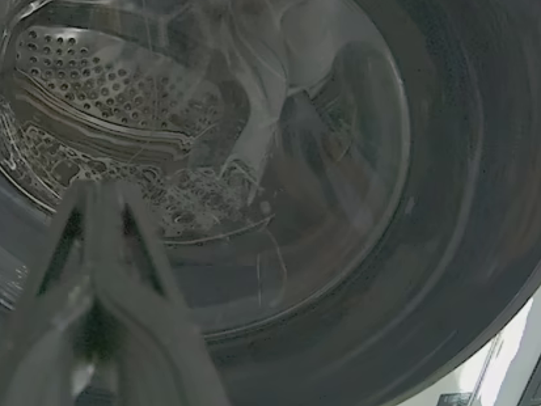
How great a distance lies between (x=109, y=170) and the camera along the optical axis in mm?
391

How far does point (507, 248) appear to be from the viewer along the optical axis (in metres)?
0.378

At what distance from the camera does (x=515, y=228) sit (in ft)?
1.219

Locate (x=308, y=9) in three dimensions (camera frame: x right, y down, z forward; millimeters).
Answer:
(18, -94, 325)

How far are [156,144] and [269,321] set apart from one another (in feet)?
0.476

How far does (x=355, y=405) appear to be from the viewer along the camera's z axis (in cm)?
45.9

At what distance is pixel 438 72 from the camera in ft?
1.089

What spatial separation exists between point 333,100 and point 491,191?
0.089 m

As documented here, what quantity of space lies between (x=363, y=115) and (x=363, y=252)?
8.6 centimetres

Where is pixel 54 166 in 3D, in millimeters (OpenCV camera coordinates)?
(-133, -23, 386)

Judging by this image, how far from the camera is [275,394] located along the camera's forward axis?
0.462m

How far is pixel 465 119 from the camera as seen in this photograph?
0.342 meters

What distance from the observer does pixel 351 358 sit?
44.0cm

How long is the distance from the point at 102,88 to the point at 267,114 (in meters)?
0.094

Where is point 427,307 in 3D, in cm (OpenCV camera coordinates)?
(8.7, 5.9, 40.9)

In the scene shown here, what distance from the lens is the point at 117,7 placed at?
32.3 centimetres
